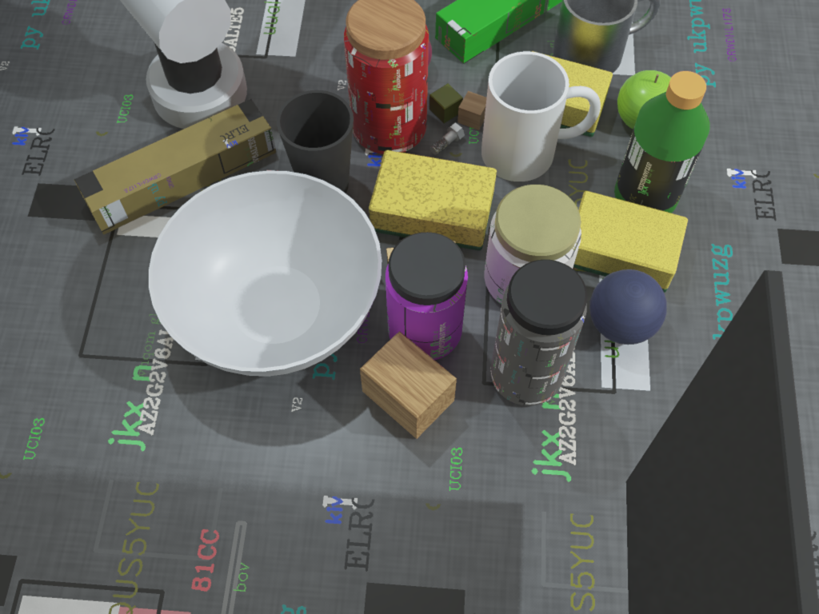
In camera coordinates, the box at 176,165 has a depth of 88.6 centimeters.
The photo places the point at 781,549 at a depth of 38.2 centimeters.
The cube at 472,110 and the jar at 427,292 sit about 27.9 centimeters from each other.
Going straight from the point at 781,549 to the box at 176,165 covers 66.6 centimeters.
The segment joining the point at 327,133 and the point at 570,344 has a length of 32.8 centimeters.
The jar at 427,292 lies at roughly 73.2 centimeters from the camera.
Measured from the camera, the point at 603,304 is 80.2 centimeters away.
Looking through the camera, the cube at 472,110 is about 93.6 centimeters away.
